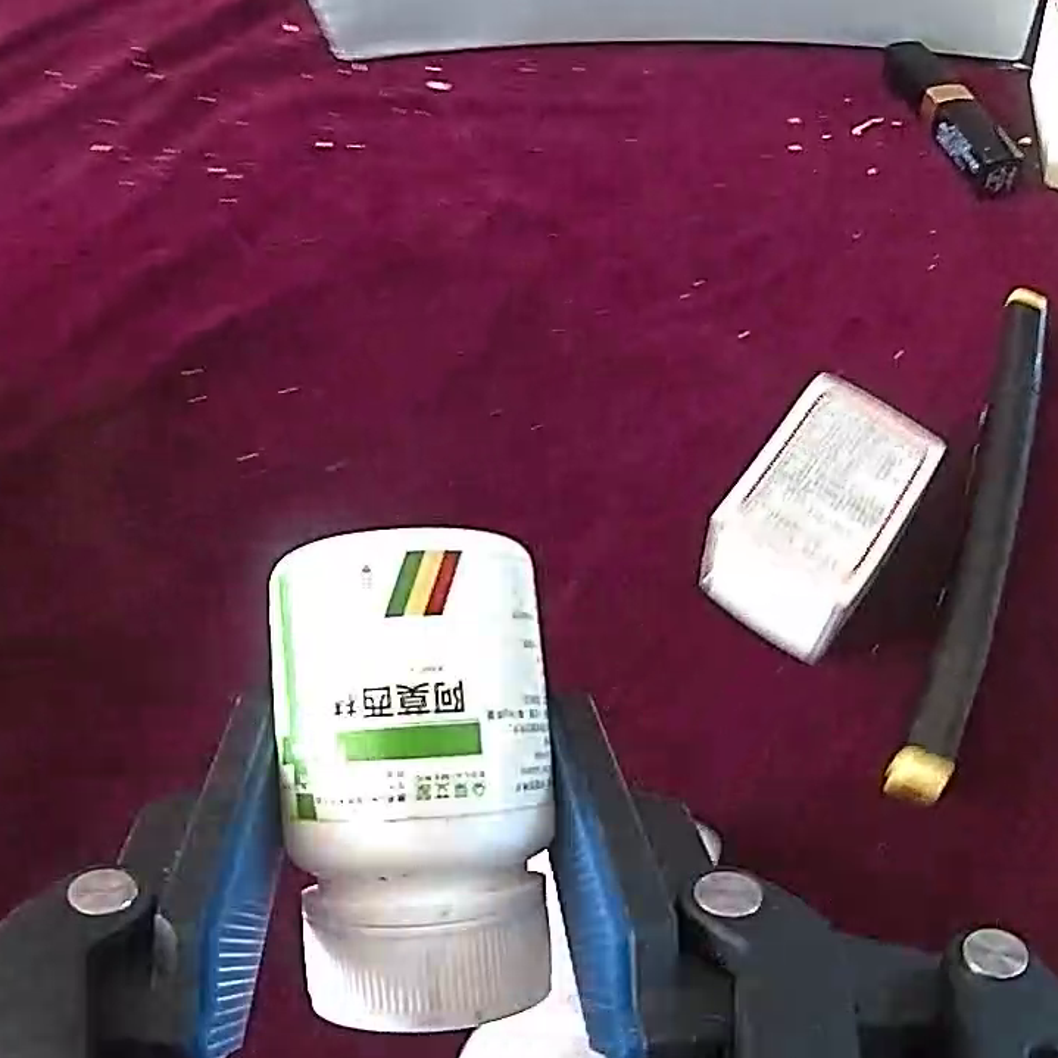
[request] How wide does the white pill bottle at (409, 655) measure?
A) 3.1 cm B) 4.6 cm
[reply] A
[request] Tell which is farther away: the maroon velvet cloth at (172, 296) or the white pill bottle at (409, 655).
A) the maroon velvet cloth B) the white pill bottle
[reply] A
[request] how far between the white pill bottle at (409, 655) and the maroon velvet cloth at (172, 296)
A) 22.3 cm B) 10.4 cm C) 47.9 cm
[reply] A
